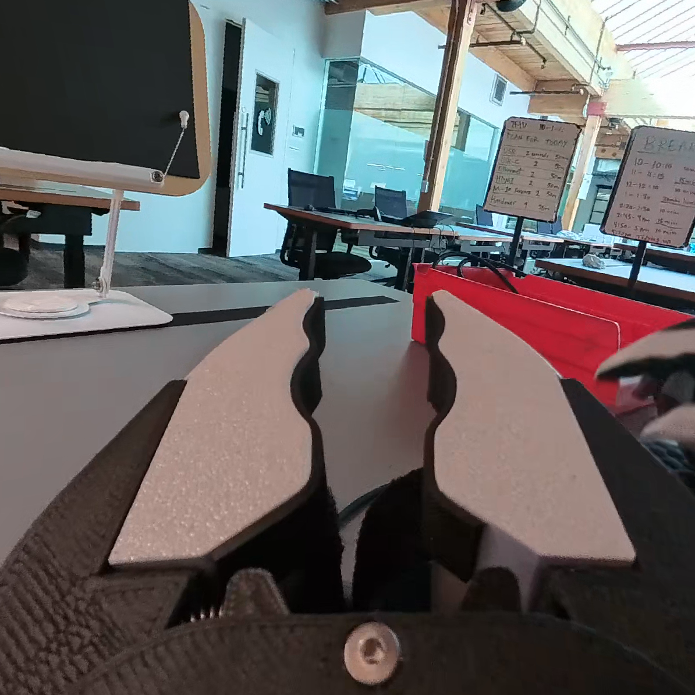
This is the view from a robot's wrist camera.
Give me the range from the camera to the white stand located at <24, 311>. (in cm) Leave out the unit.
50.3
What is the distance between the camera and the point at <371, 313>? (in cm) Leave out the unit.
74.8
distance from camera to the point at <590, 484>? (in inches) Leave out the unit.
2.8
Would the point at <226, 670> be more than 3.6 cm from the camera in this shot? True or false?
True.
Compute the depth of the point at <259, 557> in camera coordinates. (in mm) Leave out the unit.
68
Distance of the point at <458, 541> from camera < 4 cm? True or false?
False.
